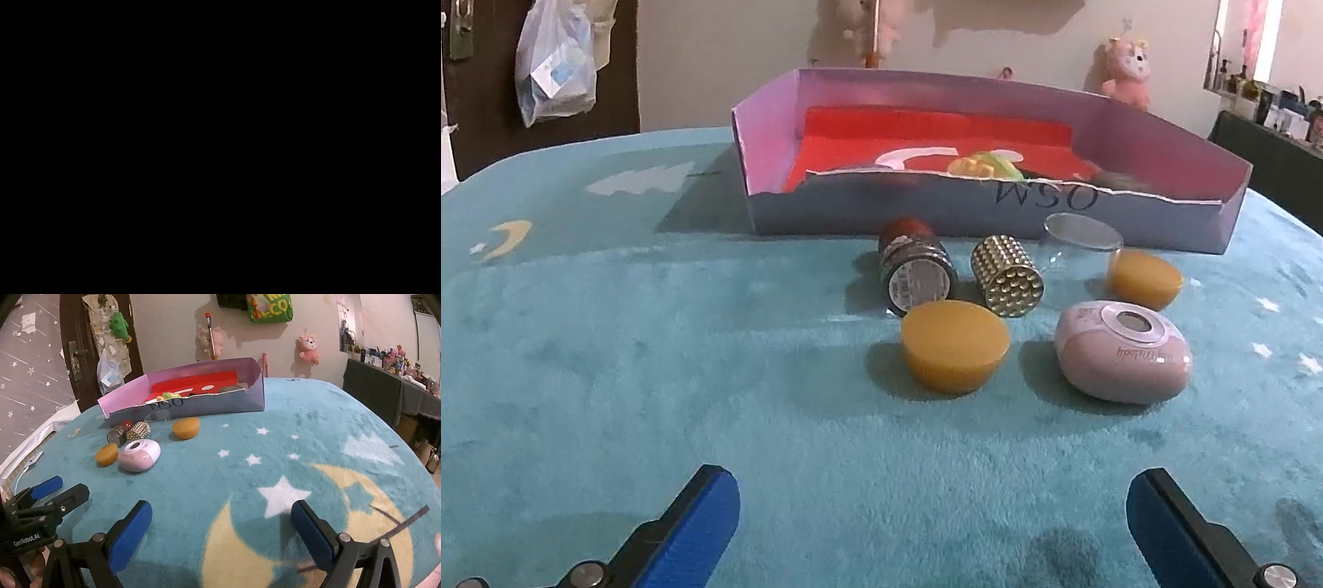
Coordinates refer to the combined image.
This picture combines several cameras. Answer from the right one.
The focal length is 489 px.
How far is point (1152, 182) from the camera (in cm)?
37.7
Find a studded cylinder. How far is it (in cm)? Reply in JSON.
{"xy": [1007, 276], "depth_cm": 19.4}
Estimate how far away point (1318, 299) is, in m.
0.264
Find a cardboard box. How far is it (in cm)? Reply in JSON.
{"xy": [997, 217], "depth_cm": 25.4}
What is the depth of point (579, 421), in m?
0.130
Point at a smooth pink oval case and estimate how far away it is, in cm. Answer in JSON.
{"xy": [1123, 352], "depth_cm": 15.4}
